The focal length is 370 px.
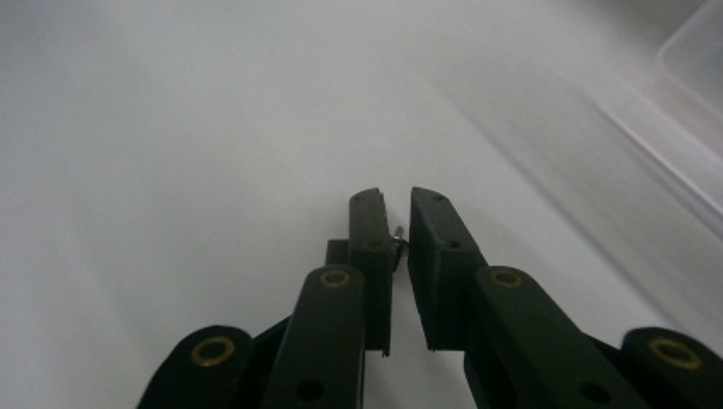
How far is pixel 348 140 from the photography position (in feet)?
0.435

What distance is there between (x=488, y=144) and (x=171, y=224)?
0.113 metres

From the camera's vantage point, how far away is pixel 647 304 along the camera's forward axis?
0.362 feet

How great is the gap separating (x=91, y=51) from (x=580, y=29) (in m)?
0.195

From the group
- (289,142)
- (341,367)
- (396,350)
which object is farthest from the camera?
(289,142)

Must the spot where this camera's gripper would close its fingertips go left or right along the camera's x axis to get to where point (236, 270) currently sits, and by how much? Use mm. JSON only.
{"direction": "left", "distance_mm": 49}

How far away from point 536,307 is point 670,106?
0.116 m

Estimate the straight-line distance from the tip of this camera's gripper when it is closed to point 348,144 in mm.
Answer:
37

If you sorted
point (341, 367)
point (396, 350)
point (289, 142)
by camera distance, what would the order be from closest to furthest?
point (341, 367), point (396, 350), point (289, 142)

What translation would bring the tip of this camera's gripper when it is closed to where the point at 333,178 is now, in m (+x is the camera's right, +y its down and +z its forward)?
(-0.018, -0.016, 0.016)

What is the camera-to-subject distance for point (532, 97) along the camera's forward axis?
5.27 inches

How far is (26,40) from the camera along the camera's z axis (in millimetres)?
154

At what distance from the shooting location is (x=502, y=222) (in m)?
0.120

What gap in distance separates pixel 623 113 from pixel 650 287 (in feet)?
0.198

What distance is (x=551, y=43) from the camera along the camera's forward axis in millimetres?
141

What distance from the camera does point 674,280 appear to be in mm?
112

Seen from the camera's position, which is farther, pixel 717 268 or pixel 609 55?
pixel 609 55

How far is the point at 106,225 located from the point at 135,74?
2.44 inches

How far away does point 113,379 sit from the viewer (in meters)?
0.111

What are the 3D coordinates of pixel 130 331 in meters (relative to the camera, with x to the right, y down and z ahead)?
(-0.072, 0.040, 0.115)

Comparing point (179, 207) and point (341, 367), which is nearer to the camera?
point (341, 367)

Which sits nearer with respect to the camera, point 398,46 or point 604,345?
point 604,345

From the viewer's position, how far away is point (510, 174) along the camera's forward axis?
0.411 feet

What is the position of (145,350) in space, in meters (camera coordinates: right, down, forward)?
(-0.066, 0.045, 0.113)

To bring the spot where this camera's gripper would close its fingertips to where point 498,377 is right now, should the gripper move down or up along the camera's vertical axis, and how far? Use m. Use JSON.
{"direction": "down", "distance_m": 0.023}

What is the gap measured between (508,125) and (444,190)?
0.034 metres

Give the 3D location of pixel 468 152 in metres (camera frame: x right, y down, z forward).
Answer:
(0.037, -0.018, 0.129)
